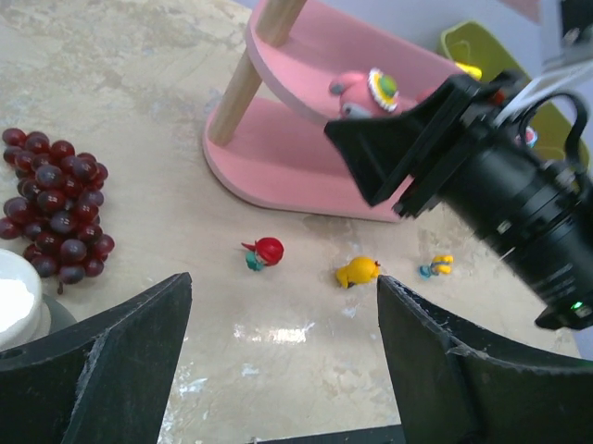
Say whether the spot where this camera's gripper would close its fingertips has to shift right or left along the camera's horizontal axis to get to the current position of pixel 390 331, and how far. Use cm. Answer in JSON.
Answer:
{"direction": "right", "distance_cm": 3.9}

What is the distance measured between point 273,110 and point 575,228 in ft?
1.417

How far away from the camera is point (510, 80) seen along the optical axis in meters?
0.216

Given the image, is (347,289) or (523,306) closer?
(347,289)

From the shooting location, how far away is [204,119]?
506mm

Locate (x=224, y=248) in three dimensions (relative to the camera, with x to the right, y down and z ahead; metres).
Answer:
(-0.094, 0.028, 0.439)

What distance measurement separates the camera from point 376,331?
49.6 cm

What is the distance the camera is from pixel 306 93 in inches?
12.95

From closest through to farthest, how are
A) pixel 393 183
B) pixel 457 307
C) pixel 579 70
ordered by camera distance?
pixel 579 70
pixel 393 183
pixel 457 307

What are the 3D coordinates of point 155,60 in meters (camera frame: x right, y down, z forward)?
(-0.209, -0.234, 0.508)

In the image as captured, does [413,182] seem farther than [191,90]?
No

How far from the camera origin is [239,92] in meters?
0.386

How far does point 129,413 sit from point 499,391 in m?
0.086

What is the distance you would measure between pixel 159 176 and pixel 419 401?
410 millimetres

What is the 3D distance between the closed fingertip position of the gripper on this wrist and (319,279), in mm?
343

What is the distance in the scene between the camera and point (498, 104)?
0.194m

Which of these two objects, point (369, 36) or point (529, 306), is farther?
point (529, 306)

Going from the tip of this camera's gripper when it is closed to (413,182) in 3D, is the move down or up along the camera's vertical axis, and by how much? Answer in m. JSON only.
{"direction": "up", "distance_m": 0.053}

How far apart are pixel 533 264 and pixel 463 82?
10.7cm

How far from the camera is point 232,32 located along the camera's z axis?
61.2 centimetres

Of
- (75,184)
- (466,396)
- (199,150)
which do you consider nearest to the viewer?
(466,396)

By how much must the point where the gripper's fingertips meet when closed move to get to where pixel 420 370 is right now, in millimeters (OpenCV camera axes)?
(40, 16, -50)

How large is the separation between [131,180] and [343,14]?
1.031 feet

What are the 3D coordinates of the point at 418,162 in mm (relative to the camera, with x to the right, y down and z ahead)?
(71, -38, 220)

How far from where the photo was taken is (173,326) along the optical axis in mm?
125

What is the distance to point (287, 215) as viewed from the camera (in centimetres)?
50.6

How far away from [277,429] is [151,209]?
0.280m
